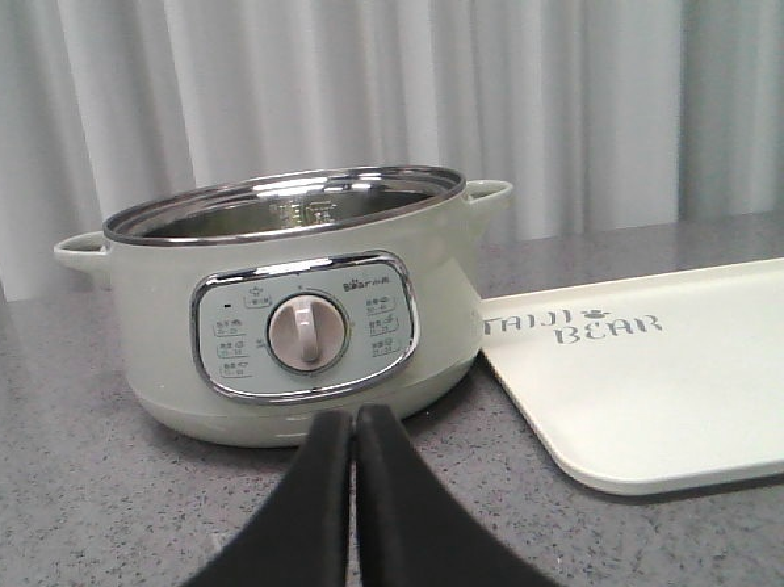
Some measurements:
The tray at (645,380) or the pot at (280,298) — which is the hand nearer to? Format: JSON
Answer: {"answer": "pot"}
